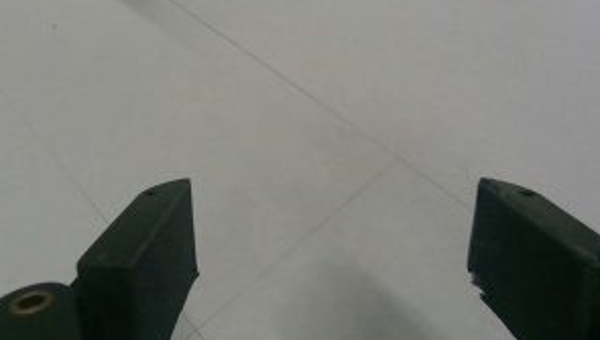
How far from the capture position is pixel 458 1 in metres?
0.230

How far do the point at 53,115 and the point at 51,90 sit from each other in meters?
0.016

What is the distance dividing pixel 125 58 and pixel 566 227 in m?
0.186

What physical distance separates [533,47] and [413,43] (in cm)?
5.6

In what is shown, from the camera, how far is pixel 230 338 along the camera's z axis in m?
0.125

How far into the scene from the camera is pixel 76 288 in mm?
67

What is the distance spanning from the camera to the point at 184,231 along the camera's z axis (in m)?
0.093

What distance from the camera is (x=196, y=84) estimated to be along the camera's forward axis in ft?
0.622

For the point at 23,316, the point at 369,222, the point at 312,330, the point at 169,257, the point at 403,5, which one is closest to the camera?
the point at 23,316

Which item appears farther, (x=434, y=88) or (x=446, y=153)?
(x=434, y=88)

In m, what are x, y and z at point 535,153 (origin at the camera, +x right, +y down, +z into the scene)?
(0.089, -0.006, 0.168)

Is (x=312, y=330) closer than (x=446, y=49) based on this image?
Yes

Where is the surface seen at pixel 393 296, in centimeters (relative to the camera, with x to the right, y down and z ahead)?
(2.8, 3.8, 13.3)

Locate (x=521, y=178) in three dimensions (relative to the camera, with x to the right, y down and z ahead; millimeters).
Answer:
(80, 3, 161)

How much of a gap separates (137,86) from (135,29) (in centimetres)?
4.2

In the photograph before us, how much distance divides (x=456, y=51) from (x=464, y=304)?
12.1 centimetres

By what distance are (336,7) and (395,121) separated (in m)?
0.081

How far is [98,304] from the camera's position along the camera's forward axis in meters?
0.066

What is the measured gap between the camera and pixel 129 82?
19.0cm

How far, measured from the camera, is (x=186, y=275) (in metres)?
0.093

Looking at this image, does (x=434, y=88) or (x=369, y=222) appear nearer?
(x=369, y=222)

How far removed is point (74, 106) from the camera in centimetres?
18.1

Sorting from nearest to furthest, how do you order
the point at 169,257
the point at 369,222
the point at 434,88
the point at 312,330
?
the point at 169,257 → the point at 312,330 → the point at 369,222 → the point at 434,88
